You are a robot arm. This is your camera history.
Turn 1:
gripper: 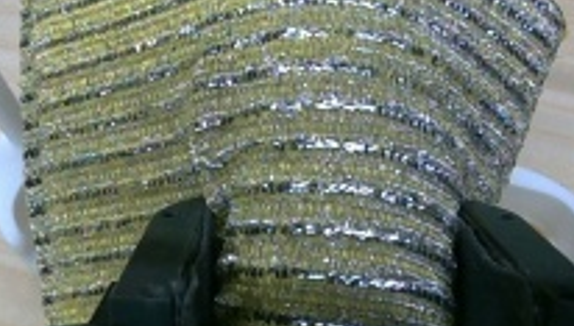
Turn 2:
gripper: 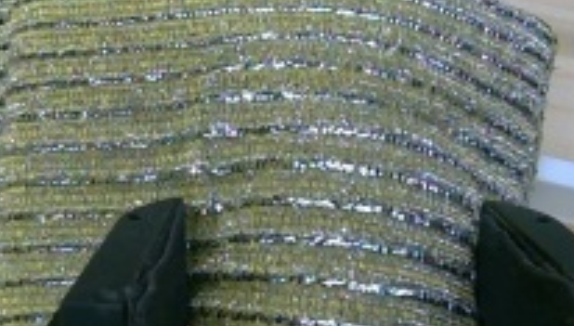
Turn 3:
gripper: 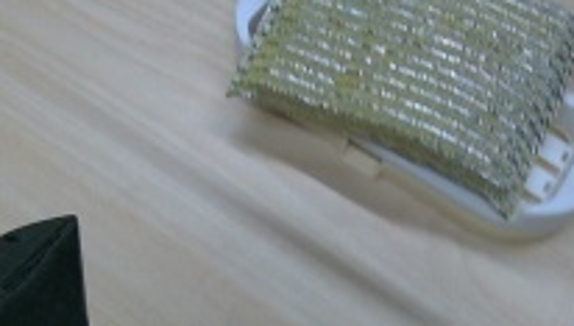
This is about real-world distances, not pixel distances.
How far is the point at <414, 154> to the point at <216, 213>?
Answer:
roughly 0.083 m
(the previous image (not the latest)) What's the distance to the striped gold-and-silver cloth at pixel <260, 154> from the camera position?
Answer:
0.091 m or so.
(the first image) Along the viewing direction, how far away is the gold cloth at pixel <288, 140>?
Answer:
Estimated at 0.093 m.
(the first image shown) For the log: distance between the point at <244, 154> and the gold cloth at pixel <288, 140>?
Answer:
0.008 m or so.
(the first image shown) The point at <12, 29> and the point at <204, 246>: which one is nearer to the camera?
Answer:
The nearer one is the point at <204, 246>.
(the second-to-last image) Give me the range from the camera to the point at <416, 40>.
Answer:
The point at <416, 40> sits about 0.098 m away.
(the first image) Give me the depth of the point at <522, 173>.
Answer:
The depth is 0.166 m.
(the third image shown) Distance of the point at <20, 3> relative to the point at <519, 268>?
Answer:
Straight line: 0.264 m.
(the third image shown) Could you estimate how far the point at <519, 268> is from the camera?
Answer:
Somewhere near 0.241 m.
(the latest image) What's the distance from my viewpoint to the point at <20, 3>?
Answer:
The camera is 0.304 m from the point at <20, 3>.
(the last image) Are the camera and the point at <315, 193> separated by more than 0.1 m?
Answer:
Yes
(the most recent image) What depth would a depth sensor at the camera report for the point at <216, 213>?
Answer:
Depth: 0.249 m.
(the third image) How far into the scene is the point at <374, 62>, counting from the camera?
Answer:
The point at <374, 62> sits about 0.243 m away.
